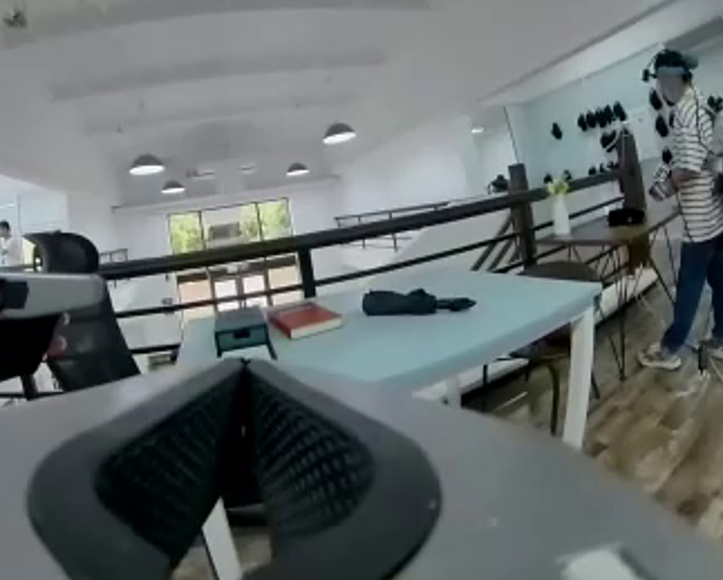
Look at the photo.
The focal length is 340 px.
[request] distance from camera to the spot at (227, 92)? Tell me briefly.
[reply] 4.51 m or so.
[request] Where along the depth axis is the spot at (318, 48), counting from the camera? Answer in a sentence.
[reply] The spot at (318, 48) sits about 4.20 m away.
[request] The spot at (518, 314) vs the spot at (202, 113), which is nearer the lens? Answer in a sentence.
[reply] It looks like the spot at (518, 314) is nearer.
